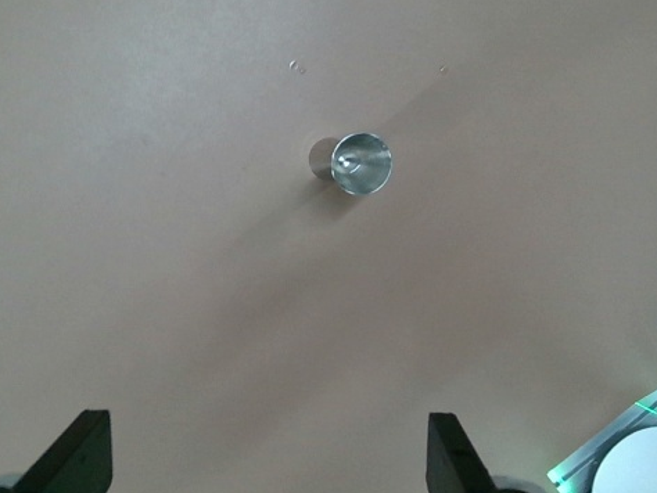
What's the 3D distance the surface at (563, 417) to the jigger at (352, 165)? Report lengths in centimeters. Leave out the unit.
41.6
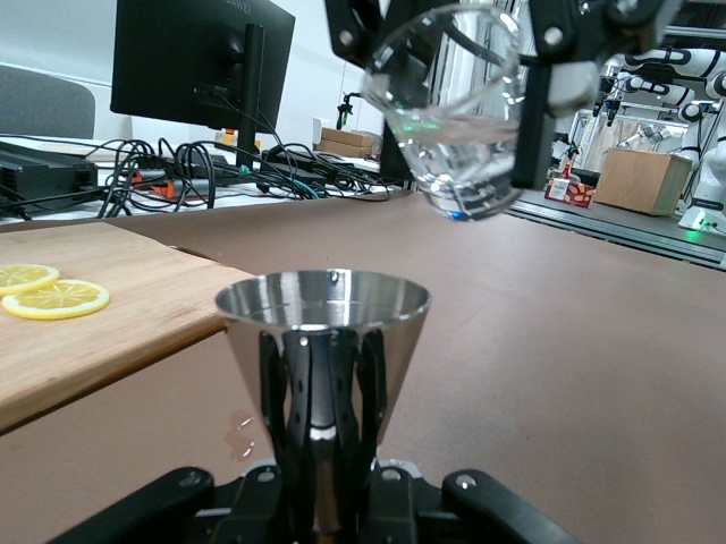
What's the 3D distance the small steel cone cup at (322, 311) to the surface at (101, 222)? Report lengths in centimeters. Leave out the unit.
47.3
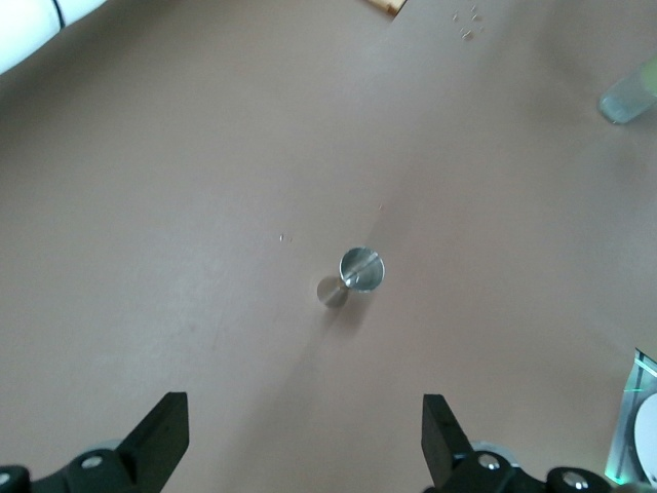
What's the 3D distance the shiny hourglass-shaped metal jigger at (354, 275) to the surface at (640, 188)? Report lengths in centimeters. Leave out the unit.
62.8
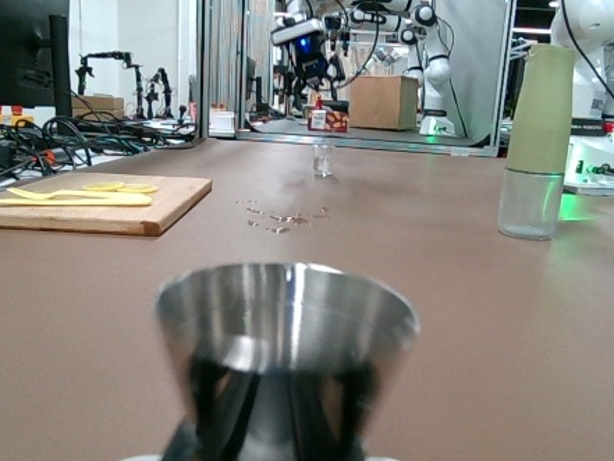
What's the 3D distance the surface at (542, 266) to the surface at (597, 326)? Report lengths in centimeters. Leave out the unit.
15.4
